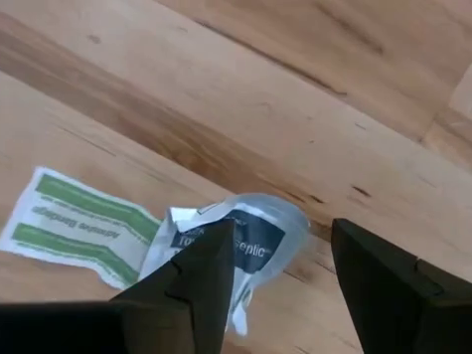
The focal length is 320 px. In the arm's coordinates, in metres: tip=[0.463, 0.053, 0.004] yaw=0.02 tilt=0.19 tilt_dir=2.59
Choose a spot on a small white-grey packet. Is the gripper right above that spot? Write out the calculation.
Small white-grey packet: pixel (272, 224)
Where the gripper would land: (289, 227)
Error right in the picture ≈ -0.006 m
Error up in the picture ≈ 0.001 m
Picture right, in the arm's axes = (cos(yaw), sin(yaw)) = (cos(0.02), sin(0.02)) = (1.000, 0.020)
Picture up, in the arm's axes = (-sin(yaw), cos(yaw)) = (-0.020, 1.000)
Move = error right × picture right + error up × picture up = -0.006 × (1.000, 0.020) + 0.001 × (-0.020, 1.000) = (-0.006, 0.001) m
Target = tip + move = (0.463, 0.053) + (-0.006, 0.001) = (0.457, 0.054) m
Length of the move = √((-0.006)² + 0.001²) = 0.006 m
Lined up (within 0.02 m)? 0.006 < 0.02, so yes
